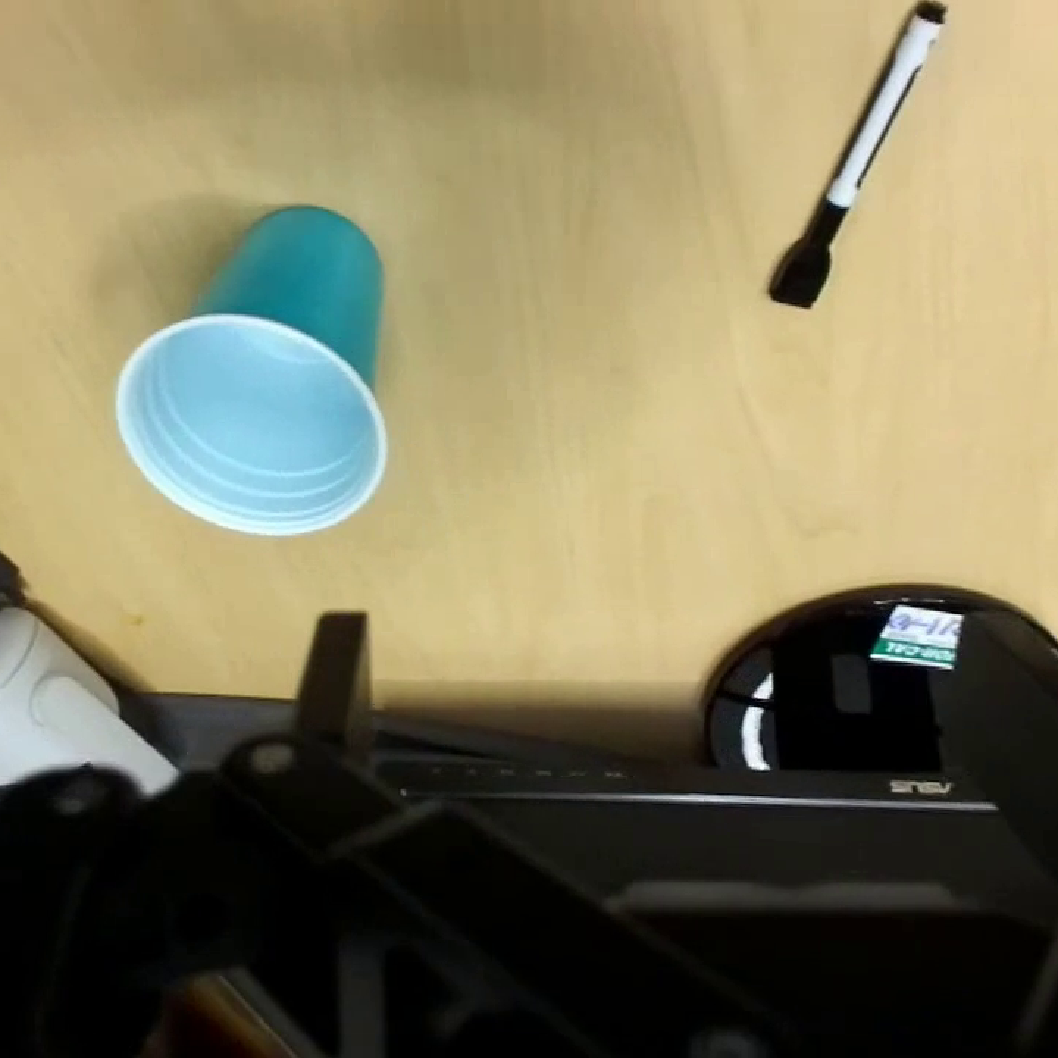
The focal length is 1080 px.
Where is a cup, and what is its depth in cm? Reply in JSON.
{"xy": [306, 287], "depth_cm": 38.6}
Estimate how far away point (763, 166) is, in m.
0.420
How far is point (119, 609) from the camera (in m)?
0.637
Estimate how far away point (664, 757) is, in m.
0.681
